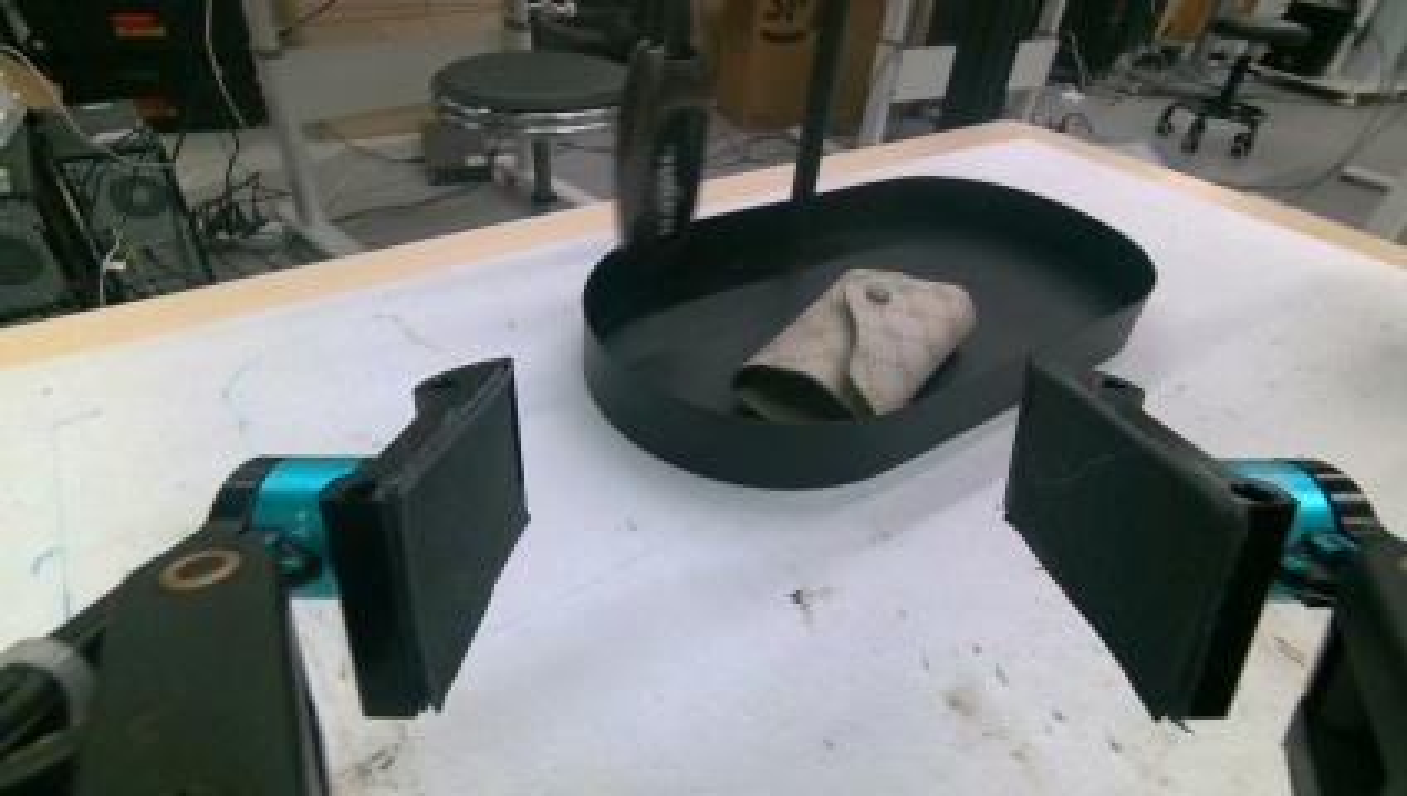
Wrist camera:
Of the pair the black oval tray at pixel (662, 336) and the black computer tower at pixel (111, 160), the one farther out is the black computer tower.
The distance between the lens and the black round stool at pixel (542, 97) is 1.005 m.
